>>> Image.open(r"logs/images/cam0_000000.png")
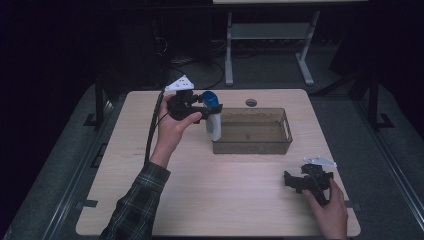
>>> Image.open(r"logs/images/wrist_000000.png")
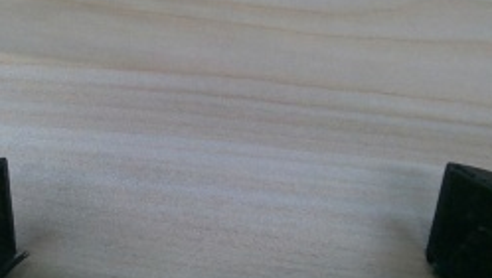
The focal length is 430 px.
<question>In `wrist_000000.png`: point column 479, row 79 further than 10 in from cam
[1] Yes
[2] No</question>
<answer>2</answer>
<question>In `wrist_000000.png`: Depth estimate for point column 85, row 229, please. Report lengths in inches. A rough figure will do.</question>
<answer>4 in</answer>
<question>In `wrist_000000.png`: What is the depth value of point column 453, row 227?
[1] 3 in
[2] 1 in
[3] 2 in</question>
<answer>1</answer>
